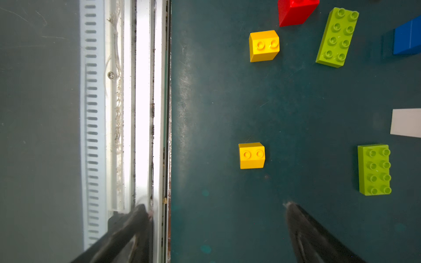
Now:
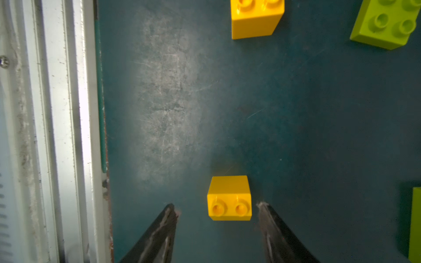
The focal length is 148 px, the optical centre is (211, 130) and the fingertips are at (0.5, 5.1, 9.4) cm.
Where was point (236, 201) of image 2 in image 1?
[256, 150]
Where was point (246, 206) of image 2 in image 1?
[262, 150]
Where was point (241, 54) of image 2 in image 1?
[255, 70]
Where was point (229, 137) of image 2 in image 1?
[248, 119]
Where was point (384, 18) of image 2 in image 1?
[330, 52]
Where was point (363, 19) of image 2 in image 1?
[320, 53]
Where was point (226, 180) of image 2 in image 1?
[248, 145]
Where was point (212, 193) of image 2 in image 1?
[242, 147]
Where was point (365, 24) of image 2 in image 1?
[321, 55]
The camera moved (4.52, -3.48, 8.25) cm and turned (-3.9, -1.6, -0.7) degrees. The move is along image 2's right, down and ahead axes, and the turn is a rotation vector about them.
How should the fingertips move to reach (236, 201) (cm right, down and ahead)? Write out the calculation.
Same point in image 1: (256, 150)
Lens distortion: small
With the camera's turn undone = (256, 150) rotated by (3.9, 1.6, 0.7) degrees = (260, 141)
Shift in y = 141 - 201 = -60 px
Pixels from centre = 141 - 130 = 11 px
Depth = (focal length * move down - pixels from centre * move ahead) / shift = (148 * (-3.48) - 11 * 8.25) / (-60) = (-515.04 - 90.75) / (-60) = -605.79 / (-60) = 10.1 cm
Right of the camera: about 1.7 cm
Down from the camera: about 4.5 cm
From the fingertips = (right, down, depth) - fingertips = (1.7, 4.5, 10.1) - (0.5, 5.1, 9.4) = (1.2, -0.6, 0.7) cm
Between the fingers? maybe
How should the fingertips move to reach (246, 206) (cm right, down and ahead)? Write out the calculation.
Same point in image 1: (262, 150)
Lens distortion: small
With the camera's turn undone = (262, 150) rotated by (3.9, 1.6, 0.7) degrees = (266, 141)
Shift in y = 141 - 206 = -65 px
Pixels from centre = 141 - 130 = 11 px
Depth = (focal length * move down - pixels from centre * move ahead) / shift = (148 * (-3.48) - 11 * 8.25) / (-65) = (-515.04 - 90.75) / (-65) = -605.79 / (-65) = 9.3 cm
Right of the camera: about 2.2 cm
Down from the camera: about 4.5 cm
From the fingertips = (right, down, depth) - fingertips = (2.2, 4.5, 9.3) - (0.5, 5.1, 9.4) = (1.7, -0.6, -0.1) cm
Between the fingers? yes
